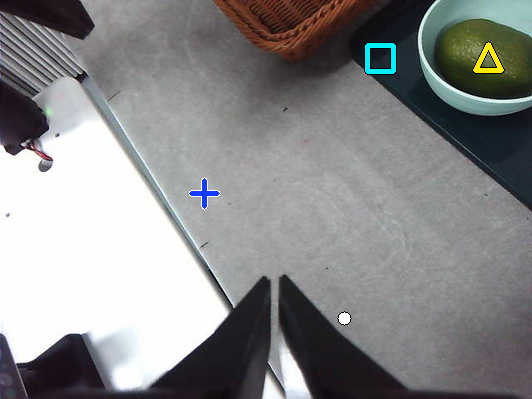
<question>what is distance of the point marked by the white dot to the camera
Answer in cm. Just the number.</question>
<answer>30.6</answer>
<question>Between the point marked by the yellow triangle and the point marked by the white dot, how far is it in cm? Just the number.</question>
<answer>23.6</answer>
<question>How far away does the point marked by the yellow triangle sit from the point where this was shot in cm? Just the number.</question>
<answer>29.3</answer>
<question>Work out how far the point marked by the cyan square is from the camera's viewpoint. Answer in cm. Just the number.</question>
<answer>37.0</answer>
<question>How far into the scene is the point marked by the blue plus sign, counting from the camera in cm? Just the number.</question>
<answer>37.3</answer>
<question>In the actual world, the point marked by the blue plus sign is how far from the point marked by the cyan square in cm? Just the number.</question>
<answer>21.9</answer>
